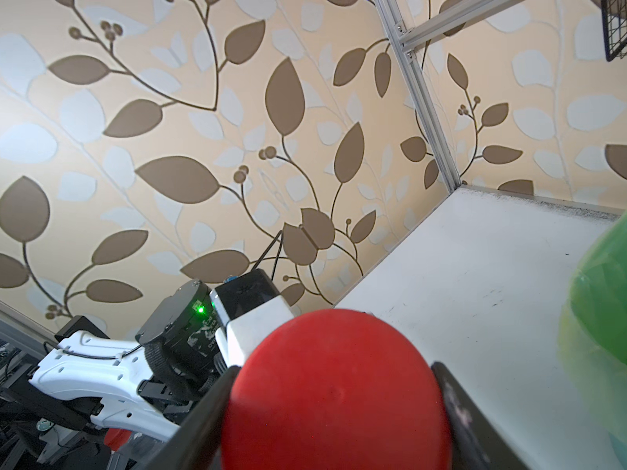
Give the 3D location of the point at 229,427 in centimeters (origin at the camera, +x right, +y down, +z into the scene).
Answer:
(-2.4, 5.1, 7.8)

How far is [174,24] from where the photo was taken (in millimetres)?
528

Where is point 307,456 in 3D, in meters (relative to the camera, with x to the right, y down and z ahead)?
(-0.001, 0.054, 0.070)

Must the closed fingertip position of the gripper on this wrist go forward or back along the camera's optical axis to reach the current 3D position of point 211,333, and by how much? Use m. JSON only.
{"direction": "forward", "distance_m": 0.146}

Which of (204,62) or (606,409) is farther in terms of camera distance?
(204,62)

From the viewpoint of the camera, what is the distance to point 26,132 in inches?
20.32

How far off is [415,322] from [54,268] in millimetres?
761

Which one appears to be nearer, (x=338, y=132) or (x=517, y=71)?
(x=517, y=71)

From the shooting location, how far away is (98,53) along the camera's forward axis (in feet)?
1.677

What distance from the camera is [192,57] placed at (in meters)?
0.551

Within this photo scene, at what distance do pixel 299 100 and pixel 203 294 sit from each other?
531 mm

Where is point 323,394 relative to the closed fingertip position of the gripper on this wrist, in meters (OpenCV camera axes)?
(-0.005, -0.006, -0.020)

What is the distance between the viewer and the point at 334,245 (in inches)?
30.16

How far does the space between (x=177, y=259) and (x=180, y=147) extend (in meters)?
0.241

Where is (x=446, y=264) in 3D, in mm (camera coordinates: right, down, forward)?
(321, 67, 610)

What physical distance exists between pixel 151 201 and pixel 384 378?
0.652 meters

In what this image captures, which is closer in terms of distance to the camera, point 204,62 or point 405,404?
point 405,404

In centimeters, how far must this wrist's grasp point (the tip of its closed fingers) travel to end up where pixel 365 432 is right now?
2.6

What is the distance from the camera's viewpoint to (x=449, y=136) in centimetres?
73.4

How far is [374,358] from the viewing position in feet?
0.266

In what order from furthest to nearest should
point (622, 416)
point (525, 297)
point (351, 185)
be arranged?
point (351, 185) > point (525, 297) > point (622, 416)

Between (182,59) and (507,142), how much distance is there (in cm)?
74.0

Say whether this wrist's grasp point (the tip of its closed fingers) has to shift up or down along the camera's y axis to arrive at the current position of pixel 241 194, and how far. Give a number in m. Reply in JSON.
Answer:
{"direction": "up", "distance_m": 0.140}

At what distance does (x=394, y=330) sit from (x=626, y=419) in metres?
0.185

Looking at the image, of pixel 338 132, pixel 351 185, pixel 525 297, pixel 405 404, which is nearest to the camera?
pixel 405 404

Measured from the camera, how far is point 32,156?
52.7cm

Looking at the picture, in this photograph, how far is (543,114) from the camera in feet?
1.601
